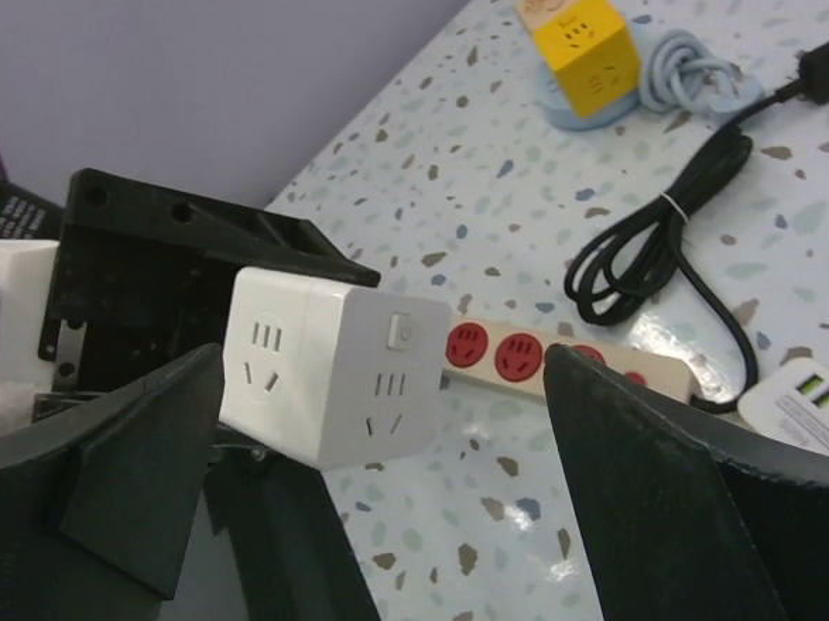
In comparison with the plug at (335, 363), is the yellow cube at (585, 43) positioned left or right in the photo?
Right.
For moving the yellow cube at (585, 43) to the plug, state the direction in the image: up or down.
Down.
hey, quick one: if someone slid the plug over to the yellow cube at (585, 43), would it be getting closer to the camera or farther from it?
Farther.
